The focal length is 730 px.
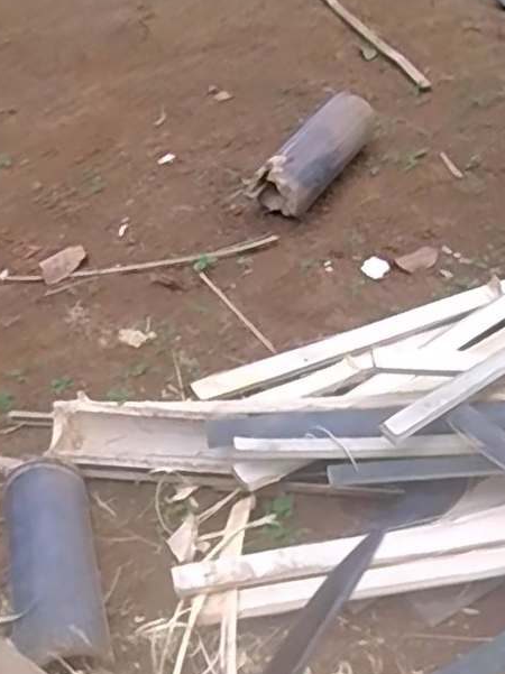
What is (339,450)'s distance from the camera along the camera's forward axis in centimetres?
82.4

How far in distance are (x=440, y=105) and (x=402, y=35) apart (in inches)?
14.84

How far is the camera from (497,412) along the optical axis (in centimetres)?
87.1

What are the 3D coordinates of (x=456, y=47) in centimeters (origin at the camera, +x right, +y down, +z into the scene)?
(48.0, -68.2, 177.5)

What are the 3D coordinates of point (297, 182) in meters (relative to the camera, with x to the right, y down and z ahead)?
(0.075, -0.255, 1.224)

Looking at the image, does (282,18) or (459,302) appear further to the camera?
(282,18)

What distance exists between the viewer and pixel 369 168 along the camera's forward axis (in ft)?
4.587

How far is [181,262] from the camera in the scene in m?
1.201

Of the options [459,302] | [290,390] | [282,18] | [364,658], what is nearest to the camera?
[364,658]

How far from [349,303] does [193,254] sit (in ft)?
0.896

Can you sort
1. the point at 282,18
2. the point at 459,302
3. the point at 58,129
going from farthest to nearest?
1. the point at 282,18
2. the point at 58,129
3. the point at 459,302

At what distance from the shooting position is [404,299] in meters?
1.171

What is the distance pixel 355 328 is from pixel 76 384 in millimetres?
421

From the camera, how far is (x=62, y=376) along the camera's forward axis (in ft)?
3.292

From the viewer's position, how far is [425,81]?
1.640m

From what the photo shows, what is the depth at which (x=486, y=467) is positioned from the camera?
0.819 m

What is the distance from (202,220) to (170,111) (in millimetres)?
355

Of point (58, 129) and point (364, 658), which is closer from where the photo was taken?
point (364, 658)

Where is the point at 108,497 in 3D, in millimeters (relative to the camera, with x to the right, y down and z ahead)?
(-173, 192, 860)

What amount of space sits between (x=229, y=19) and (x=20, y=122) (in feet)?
2.195

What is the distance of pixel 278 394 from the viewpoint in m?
0.976

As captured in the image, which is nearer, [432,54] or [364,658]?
[364,658]

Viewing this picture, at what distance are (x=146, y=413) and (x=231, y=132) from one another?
0.763 metres
